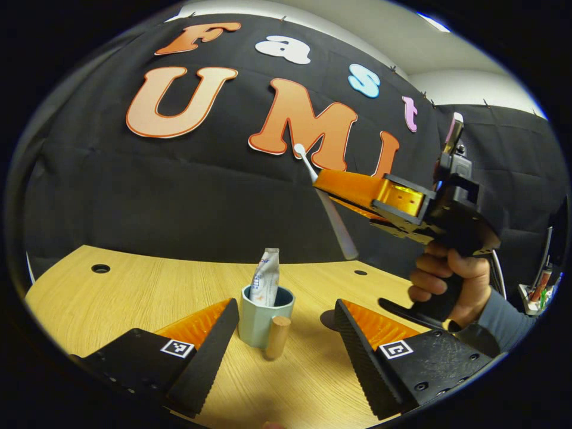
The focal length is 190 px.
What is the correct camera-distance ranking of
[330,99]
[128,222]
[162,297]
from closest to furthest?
[162,297]
[128,222]
[330,99]

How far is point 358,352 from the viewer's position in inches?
2.88

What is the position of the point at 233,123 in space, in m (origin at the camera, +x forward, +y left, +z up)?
(0.493, 0.156, 0.311)

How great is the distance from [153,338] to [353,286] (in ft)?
1.855

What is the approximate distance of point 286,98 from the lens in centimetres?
53.2

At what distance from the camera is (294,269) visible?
60.9 centimetres

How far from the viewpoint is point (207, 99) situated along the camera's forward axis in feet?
1.441

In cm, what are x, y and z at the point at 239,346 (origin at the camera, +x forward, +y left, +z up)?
(22.1, 7.2, -23.1)

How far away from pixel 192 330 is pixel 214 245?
20.16 inches

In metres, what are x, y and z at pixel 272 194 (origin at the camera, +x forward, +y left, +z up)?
(0.603, 0.043, 0.073)

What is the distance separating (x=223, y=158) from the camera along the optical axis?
512 mm

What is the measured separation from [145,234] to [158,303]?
29.6 cm

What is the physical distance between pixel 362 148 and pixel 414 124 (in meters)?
0.584

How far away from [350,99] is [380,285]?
2.695 ft

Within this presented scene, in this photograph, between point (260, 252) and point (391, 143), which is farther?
point (391, 143)

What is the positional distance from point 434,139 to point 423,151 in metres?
0.288

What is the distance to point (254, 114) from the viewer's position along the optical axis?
510 millimetres

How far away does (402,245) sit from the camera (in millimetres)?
993

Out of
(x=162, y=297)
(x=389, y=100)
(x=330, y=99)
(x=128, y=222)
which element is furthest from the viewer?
(x=389, y=100)

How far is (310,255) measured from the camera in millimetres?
731

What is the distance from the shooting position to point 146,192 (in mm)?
440

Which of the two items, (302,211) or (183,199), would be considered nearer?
(183,199)

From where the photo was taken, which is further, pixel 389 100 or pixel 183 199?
pixel 389 100
